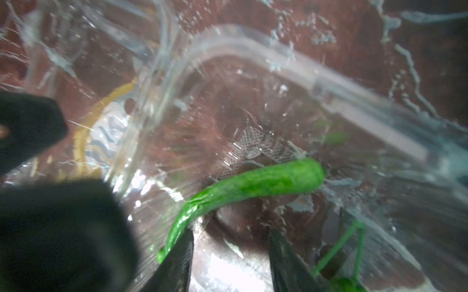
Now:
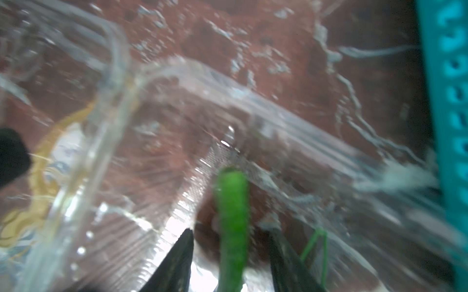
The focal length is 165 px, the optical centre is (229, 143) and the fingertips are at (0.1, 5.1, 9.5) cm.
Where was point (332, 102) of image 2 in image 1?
[386, 77]
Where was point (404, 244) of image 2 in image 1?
[461, 237]
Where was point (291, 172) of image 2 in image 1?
[333, 154]
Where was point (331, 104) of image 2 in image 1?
[384, 79]
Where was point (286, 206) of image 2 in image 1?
[321, 188]
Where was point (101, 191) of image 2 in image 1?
[141, 162]
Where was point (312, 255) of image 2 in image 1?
[349, 247]
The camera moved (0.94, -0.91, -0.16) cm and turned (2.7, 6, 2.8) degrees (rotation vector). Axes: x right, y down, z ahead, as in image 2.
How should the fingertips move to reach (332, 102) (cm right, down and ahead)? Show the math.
Match in image 1: (386, 77)
Lens distortion: small
With the camera's turn undone = (386, 77) rotated by (-2.7, -6, -2.8) degrees = (351, 85)
Shift in x = 351 - 332 = 19 px
Pixels from centre = 351 - 229 = 122 px
Depth = (focal length * move right - pixels from centre * move ahead) / shift = (165 * 0.94 - 122 * (-0.16)) / 19 = (155.1 - (-19.52)) / 19 = 174.62 / 19 = 9.2 cm
Right of the camera: about 5.8 cm
Down from the camera: about -2.1 cm
Offset = (right, down, depth) - fingertips = (5.8, -2.1, 9.2) - (0.1, 5.1, 9.5) = (5.7, -7.2, -0.3) cm
Between the fingers? no
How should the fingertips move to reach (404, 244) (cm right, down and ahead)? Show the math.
Match in image 1: (461, 237)
Lens distortion: small
With the camera's turn undone = (461, 237) rotated by (-2.7, -6, -2.8) degrees = (424, 225)
Shift in x = 424 - 404 = 20 px
Pixels from centre = 424 - 229 = 195 px
Depth = (focal length * move right - pixels from centre * move ahead) / shift = (165 * 0.94 - 195 * (-0.16)) / 20 = (155.1 - (-31.2)) / 20 = 186.3 / 20 = 9.3 cm
Right of the camera: about 9.9 cm
Down from the camera: about 5.3 cm
Offset = (right, down, depth) - fingertips = (9.9, 5.3, 9.3) - (0.1, 5.1, 9.5) = (9.8, 0.2, -0.2) cm
Between the fingers? no
